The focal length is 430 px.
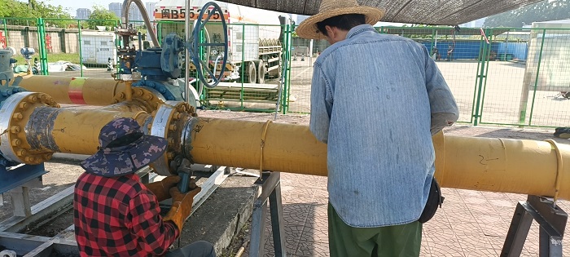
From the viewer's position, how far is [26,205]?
10.5ft

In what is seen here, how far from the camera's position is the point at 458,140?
89.7 inches

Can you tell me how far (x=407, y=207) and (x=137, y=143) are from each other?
125cm

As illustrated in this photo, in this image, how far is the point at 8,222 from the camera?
315cm

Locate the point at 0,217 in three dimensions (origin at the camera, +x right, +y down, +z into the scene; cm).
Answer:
(-250, 78, 376)

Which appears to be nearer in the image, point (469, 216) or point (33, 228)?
point (33, 228)

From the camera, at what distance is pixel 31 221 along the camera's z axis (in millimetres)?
3330

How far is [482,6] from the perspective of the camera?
13.3ft

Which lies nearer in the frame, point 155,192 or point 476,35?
point 155,192

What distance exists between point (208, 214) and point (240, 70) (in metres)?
9.72

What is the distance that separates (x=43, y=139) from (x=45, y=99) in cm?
37

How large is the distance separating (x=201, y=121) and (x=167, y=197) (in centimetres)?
49

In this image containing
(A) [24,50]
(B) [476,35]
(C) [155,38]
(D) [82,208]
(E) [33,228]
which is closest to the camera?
(D) [82,208]

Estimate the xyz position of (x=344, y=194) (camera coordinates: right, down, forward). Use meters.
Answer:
(0.26, 0.28, 1.84)

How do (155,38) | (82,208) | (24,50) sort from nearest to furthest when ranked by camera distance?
(82,208) < (155,38) < (24,50)

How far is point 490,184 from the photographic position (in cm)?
221

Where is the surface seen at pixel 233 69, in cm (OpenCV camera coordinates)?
(-139, -158, 1154)

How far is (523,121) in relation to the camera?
29.4 feet

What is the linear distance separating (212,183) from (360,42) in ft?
9.11

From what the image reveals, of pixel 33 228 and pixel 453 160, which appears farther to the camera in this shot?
pixel 33 228

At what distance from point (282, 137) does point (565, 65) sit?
9007 mm

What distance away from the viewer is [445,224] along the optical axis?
4137mm

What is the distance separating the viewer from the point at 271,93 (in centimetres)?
1031
